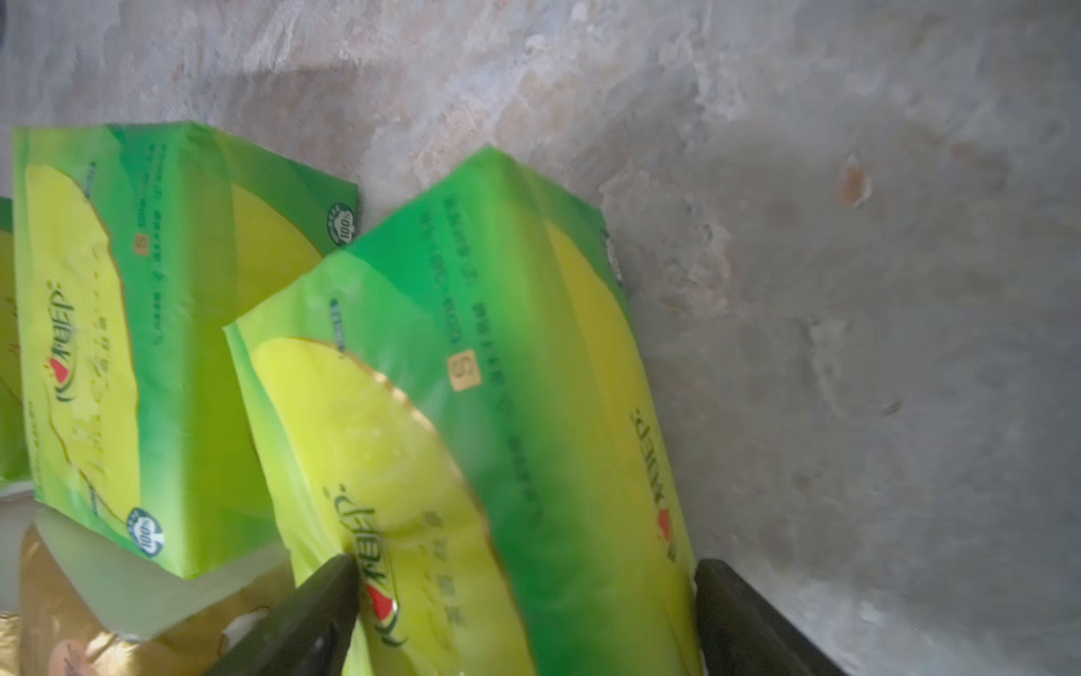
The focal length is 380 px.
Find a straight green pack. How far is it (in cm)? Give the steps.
Location: (170, 221)
Endpoints: (183, 123), (193, 575)
Apparent span = √((193 - 183)² + (575 - 123)²) = 452 px
True span ≈ 13.1 cm
Distance from the camera = focal length × true span / apparent span = 380 × 13.1 / 452 = 11.0 cm
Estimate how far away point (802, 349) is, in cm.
10.5
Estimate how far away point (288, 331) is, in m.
0.08
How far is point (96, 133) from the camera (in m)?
0.12
